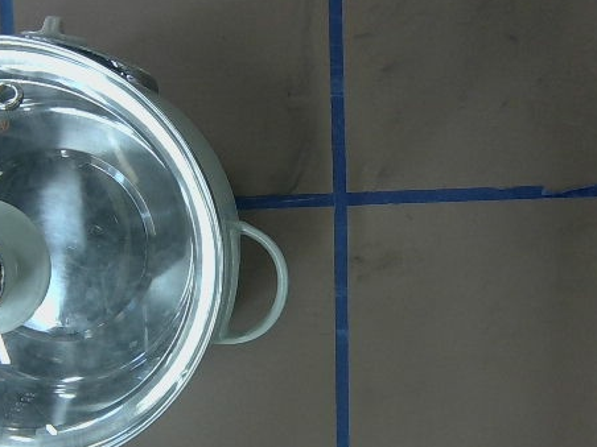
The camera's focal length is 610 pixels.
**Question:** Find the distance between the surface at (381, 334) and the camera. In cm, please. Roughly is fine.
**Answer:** 47 centimeters

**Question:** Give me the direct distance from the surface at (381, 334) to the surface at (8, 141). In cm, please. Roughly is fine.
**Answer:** 29 centimeters

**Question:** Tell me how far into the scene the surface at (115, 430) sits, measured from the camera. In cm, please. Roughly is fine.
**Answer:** 32 centimeters

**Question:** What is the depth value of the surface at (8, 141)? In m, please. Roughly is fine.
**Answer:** 0.35 meters

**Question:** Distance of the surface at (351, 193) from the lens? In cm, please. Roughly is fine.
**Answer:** 46 centimeters

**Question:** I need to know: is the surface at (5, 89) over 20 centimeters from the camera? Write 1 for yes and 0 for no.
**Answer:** 1

